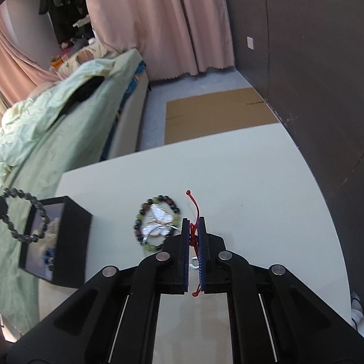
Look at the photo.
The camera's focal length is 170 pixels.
From the lens, the point at (173, 100) is about 123.7 centimeters away.
From where the picture was taken, the worktop located at (261, 196) is about 18.9 centimeters away.
The camera sees the point at (294, 213) at a depth of 16.5 centimeters.
As far as I can tell, the point at (145, 59) is 120.0 centimeters from the camera.
